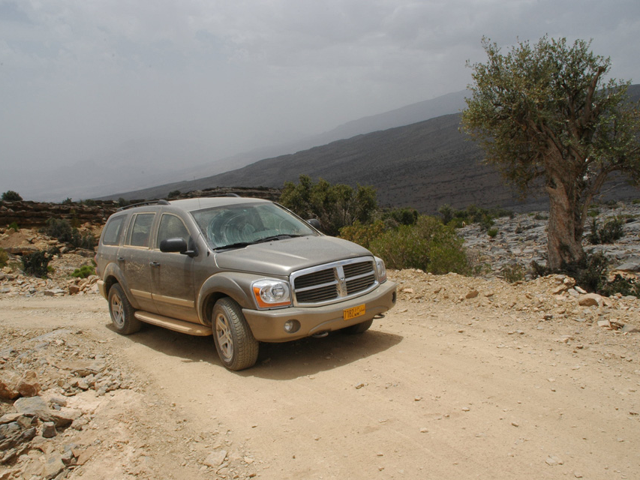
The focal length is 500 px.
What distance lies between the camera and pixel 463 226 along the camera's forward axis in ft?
135

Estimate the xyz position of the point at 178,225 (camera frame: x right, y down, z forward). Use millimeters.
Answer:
(-1880, -194, 6564)

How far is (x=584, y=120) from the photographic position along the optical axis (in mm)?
14118

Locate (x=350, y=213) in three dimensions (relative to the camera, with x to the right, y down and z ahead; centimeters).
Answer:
(171, -153, 2860)

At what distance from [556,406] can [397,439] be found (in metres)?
1.54

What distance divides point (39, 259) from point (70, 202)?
28852mm

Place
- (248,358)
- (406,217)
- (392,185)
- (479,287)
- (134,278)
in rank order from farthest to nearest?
(392,185), (406,217), (479,287), (134,278), (248,358)

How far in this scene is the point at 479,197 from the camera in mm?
64881

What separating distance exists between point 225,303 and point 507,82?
473 inches

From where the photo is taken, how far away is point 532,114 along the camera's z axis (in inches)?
559

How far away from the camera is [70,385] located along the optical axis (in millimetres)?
5380

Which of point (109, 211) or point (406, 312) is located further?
point (109, 211)

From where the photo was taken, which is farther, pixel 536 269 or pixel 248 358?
pixel 536 269

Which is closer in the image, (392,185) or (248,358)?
(248,358)

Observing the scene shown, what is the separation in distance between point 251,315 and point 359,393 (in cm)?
138

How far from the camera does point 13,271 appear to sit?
17623 mm

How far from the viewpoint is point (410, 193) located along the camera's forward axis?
73209mm

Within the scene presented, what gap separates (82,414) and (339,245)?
3.33 meters

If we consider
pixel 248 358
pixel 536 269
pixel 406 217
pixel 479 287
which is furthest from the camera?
pixel 406 217

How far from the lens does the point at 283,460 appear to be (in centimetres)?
366

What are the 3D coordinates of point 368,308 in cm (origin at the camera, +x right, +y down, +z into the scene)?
(55, 79, 574)

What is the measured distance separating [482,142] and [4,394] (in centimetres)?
1453

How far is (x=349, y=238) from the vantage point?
16.8m
